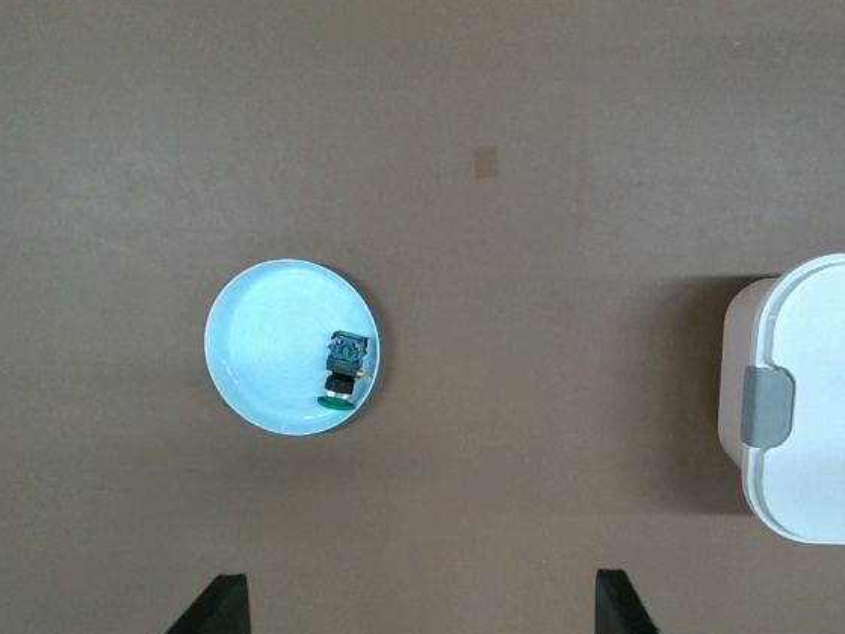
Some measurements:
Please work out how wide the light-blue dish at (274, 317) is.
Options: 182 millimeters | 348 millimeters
182 millimeters
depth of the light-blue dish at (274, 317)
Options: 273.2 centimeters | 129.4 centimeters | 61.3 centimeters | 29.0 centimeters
61.3 centimeters
